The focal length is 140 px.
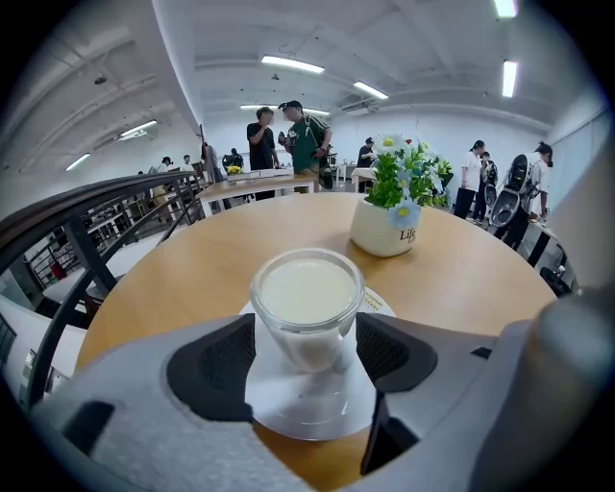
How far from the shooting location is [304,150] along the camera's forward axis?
1533 mm

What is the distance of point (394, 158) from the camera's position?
0.142m

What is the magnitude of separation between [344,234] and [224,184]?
1534 millimetres

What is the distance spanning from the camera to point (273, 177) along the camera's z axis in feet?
4.682

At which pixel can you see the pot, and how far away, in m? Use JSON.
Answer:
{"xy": [385, 225], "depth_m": 0.193}

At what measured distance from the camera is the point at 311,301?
7.3 centimetres

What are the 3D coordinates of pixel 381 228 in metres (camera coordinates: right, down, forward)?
(0.107, -0.023, 0.197)

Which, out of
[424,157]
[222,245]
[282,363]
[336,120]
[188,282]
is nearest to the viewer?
[282,363]

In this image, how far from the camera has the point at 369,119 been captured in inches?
165.25

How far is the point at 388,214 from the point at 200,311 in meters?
0.240

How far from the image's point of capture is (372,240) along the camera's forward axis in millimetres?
211

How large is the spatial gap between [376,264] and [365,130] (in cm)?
645.7

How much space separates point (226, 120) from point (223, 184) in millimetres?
5295

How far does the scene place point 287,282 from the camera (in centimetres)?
8.2

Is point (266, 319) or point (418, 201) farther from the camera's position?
point (418, 201)

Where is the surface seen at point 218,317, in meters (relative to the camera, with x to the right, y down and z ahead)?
(-0.097, 0.080, 0.134)

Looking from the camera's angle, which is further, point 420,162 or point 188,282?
point 188,282

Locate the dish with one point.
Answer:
(307,408)

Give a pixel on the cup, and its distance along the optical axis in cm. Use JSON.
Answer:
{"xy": [307, 307], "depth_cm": 7.0}

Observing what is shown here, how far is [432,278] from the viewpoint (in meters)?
0.167
